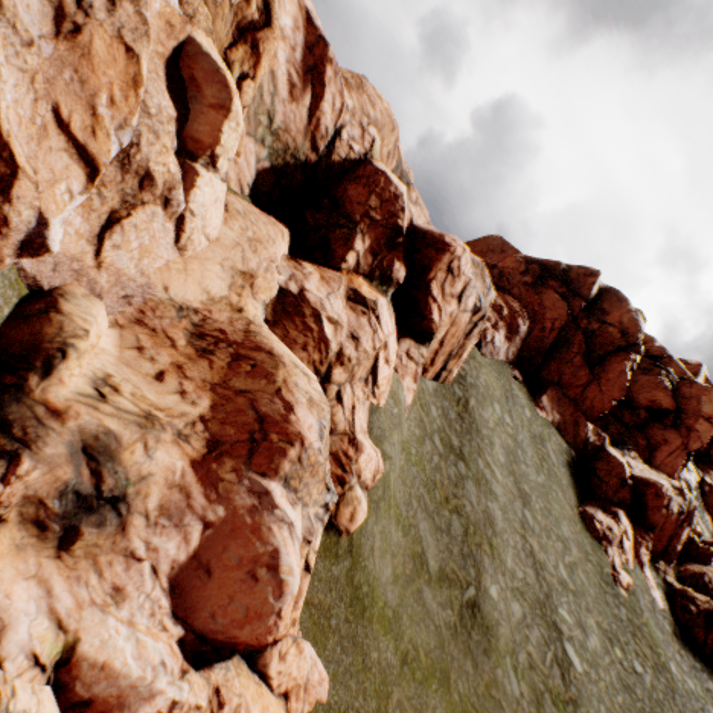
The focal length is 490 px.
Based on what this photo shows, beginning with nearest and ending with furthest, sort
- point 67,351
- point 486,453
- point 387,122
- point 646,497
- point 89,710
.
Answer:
point 89,710, point 67,351, point 387,122, point 486,453, point 646,497

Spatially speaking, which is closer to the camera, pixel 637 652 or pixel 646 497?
pixel 637 652

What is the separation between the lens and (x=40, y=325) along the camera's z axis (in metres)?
7.52

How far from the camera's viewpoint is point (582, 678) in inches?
930

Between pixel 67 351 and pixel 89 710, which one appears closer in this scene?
pixel 89 710

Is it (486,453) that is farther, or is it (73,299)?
(486,453)

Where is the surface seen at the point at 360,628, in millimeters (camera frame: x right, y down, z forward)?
(77, 7920, 13720)

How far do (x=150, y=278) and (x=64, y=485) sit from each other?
5240 mm

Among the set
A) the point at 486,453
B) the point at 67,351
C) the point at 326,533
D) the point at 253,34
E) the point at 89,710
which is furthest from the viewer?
the point at 486,453

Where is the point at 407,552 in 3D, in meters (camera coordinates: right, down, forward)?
(1.79, 7.11, 17.40)

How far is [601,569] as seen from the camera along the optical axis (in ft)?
110

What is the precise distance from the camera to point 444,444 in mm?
23697

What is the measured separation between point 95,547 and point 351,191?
54.2ft

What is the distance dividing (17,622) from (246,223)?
1169cm

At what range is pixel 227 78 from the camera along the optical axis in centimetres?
1107

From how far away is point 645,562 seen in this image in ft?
126

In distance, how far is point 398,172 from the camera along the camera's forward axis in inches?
1016

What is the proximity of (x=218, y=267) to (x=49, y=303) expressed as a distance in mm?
5153

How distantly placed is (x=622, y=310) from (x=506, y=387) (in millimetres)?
15551

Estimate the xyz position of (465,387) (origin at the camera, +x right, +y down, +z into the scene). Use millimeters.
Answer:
(6195, 1892, 28837)

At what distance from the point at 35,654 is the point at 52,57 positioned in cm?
739

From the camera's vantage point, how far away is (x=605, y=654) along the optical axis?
2751 cm

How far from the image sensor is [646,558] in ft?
127
